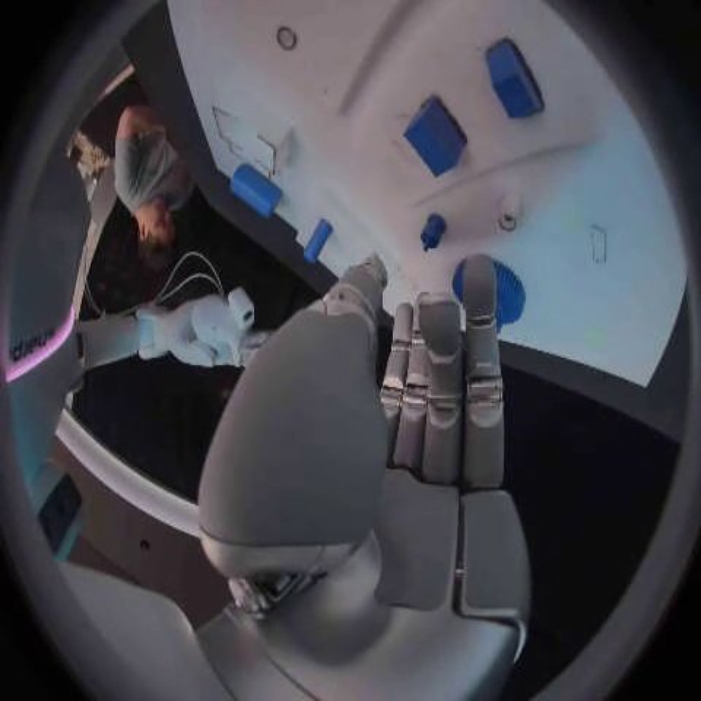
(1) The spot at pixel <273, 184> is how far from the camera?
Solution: 0.187 meters
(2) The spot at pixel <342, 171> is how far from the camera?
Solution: 0.126 meters
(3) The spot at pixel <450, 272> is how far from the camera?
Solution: 0.158 meters
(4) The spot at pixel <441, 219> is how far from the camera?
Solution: 0.116 meters
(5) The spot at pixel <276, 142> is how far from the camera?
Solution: 0.108 meters
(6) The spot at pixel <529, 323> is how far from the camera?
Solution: 0.128 meters
